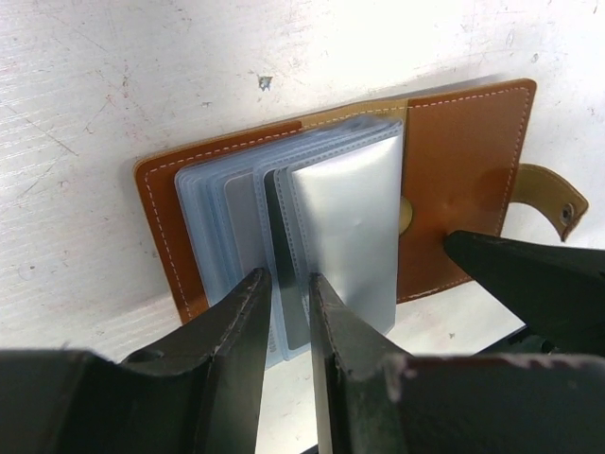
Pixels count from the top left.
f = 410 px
The white table at pixel (45, 114) — depth?
Options: 23.6 cm | 5.1 cm | 50.7 cm | 10.9 cm
10.9 cm
How much extra distance from the camera does point (584, 252) have compared with point (272, 178)?
Options: 2.4 cm | 1.2 cm
2.4 cm
Not the pixel distance, the real one: how far is the white table at pixel (45, 114) from point (272, 178)?
Options: 50.7 cm | 25.6 cm | 6.5 cm | 12.9 cm
6.5 cm
Hey, which is nearer the camera, point (454, 191) or point (562, 262)?
Options: point (562, 262) | point (454, 191)
point (562, 262)
Camera distance of point (425, 49)?
Options: 7.9 cm | 61.3 cm | 15.6 cm | 30.9 cm
15.6 cm
How far does point (108, 78) lie from the point of view of this shot?
Options: 11.2 cm | 17.8 cm | 28.4 cm | 45.1 cm
11.2 cm
If you measured straight from point (562, 262) to point (454, 191) with a ruler, what would you get?
Options: 11.1 cm | 2.4 cm | 23.7 cm | 5.2 cm
5.2 cm
Camera distance of point (470, 152)?
Options: 31.3 cm | 17.6 cm
17.6 cm
